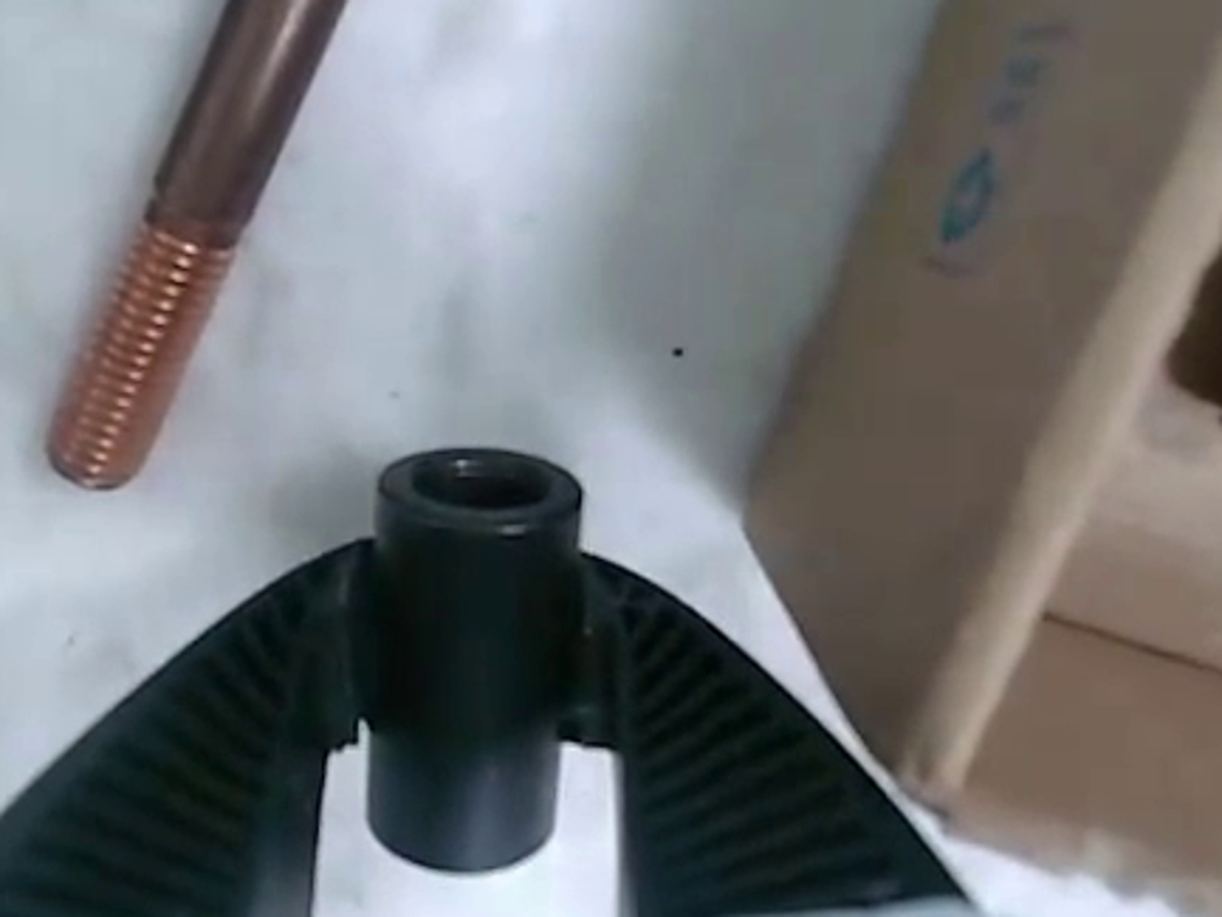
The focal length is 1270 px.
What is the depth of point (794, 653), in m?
0.140
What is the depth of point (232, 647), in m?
0.110
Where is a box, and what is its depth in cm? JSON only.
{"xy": [1065, 227], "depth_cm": 8.6}
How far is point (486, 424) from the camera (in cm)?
13.4
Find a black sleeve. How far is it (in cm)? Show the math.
Location: (469, 650)
Endpoints: (470, 450), (498, 870)
Apparent span = √((498 - 470)² + (870 - 450)²) = 421 px
Actual span ≈ 4.1 cm
Depth = focal length × actual span / apparent span = 1270 × 4.1 / 421 = 12.4 cm
